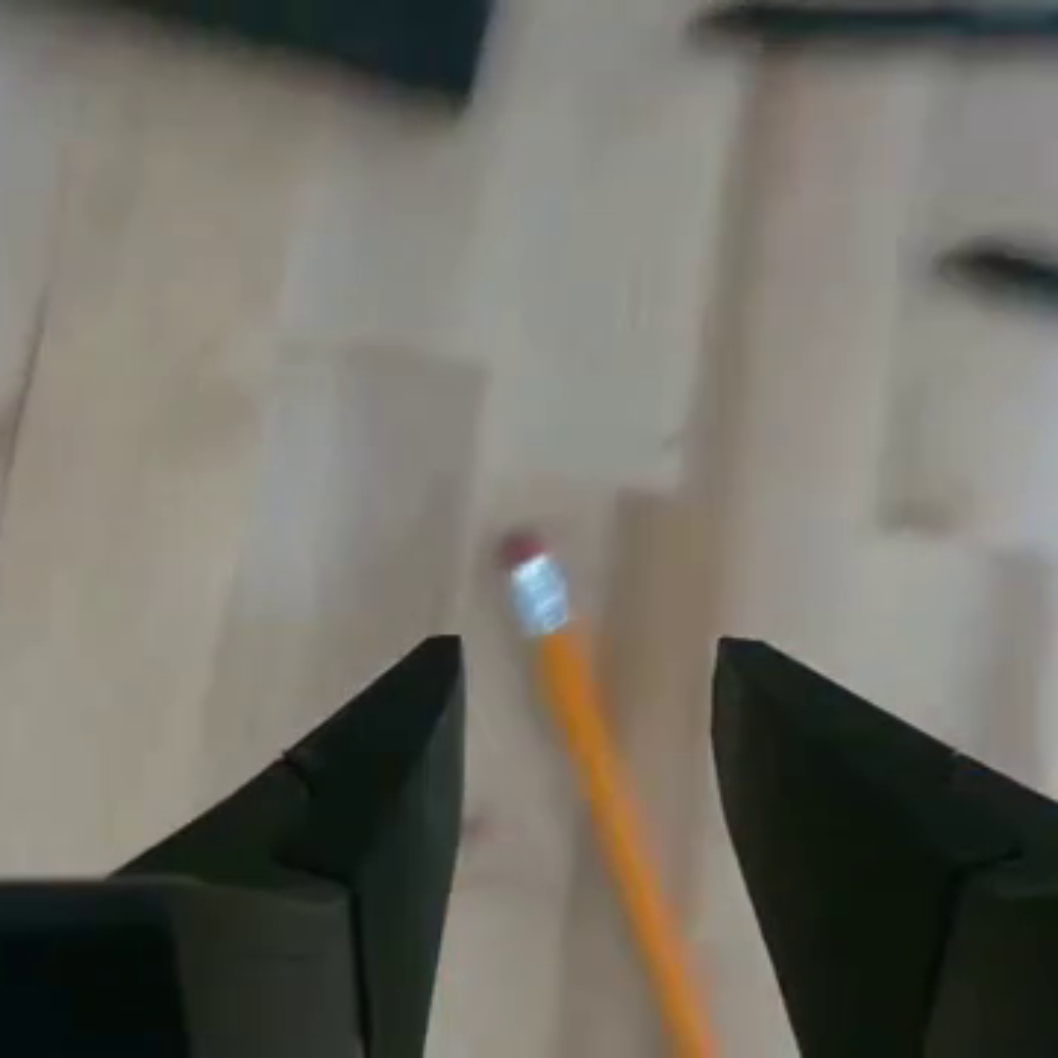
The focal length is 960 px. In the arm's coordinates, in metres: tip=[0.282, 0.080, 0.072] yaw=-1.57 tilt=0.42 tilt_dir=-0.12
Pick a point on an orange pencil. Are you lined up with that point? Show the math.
Orange pencil: pixel (592, 768)
Where the gripper would land: (546, 638)
Offset right in the picture ≈ 0.009 m
Offset up in the picture ≈ -0.026 m
Picture right, in the arm's axes = (cos(yaw), sin(yaw)) = (cos(-1.57), sin(-1.57)) = (0.001, -1.000)
Picture up, in the arm's axes = (-sin(yaw), cos(yaw)) = (1.000, 0.001)
Move = offset right · picture right + offset up · picture up = 0.009 · (0.001, -1.000) + (-0.026) · (1.000, 0.001) = (-0.026, -0.009) m
Goal = tip + move = (0.282, 0.080) + (-0.026, -0.009) = (0.256, 0.071) m
Length of the move = √((-0.026)² + (-0.009)²) = 0.028 m
Lined up (within 0.02 m)? 0.028 ≥ 0.02, so no
